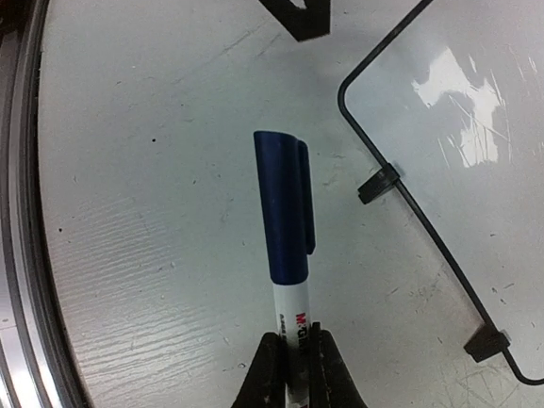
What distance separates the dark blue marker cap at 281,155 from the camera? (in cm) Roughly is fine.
8 centimetres

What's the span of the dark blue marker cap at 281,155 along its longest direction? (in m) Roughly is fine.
0.04 metres

